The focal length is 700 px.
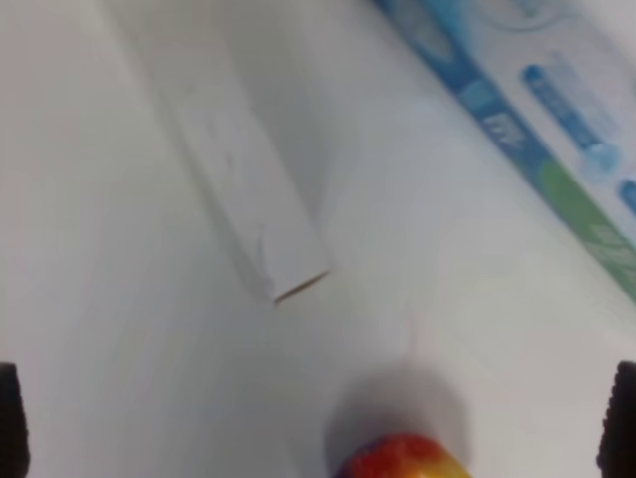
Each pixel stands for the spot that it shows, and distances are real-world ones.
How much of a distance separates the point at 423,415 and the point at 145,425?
13.0 cm

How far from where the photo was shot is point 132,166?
324mm

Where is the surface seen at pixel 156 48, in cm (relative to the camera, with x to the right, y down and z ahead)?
(-7.4, -8.7, 32.2)

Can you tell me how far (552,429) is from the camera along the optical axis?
0.336 metres

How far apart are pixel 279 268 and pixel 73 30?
0.468 feet

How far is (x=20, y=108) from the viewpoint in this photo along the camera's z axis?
0.321 m

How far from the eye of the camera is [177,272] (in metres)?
0.326

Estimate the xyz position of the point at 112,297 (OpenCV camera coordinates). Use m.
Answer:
(-0.095, 0.027, 0.325)

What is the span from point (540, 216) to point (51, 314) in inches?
9.09

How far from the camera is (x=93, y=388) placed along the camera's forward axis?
1.071 feet

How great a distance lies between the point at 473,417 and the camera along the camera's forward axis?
13.16 inches

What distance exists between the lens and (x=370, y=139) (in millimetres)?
328

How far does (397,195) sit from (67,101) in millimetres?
157

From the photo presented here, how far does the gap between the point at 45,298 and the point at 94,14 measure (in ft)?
0.431

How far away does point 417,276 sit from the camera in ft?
1.087

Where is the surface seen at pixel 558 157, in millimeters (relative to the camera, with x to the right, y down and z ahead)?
(99, -34, 295)

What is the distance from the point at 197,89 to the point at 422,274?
13.5cm

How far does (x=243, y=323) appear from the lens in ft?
1.077
